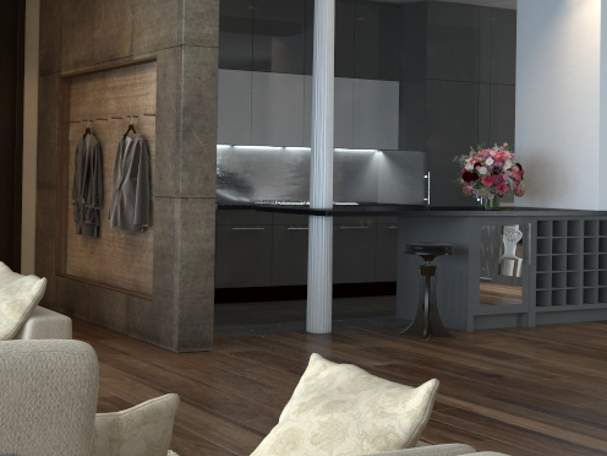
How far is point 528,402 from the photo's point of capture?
5925 millimetres

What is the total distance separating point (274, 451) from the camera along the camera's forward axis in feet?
7.79

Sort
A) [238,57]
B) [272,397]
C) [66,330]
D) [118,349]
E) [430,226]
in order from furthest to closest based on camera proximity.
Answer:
[238,57] > [430,226] > [118,349] > [272,397] > [66,330]

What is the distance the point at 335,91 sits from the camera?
1096 centimetres

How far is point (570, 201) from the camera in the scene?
9460mm

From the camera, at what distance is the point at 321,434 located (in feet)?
7.65

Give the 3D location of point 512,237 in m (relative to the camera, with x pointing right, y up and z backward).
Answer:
(1.65, -0.07, -8.78)

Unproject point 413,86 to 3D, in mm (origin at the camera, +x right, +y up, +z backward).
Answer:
(1128, 1462, -11232)

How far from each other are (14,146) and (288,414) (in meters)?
7.54

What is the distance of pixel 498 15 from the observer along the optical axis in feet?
37.8

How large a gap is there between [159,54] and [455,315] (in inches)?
124

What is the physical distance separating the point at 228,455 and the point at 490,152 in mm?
4941

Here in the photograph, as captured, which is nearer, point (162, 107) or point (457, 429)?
point (457, 429)

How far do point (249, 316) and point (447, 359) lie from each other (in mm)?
2336

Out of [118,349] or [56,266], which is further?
[56,266]

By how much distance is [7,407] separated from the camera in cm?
147

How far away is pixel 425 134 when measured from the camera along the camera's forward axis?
11079 mm

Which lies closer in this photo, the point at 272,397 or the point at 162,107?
the point at 272,397

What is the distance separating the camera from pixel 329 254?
8276 millimetres

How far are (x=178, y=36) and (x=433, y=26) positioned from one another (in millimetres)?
4565

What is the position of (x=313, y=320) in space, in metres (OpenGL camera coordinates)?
(0.07, -0.69, -8.27)

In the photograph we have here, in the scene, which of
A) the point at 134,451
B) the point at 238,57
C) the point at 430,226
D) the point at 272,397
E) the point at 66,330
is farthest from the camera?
the point at 238,57

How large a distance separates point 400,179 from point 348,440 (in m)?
9.24
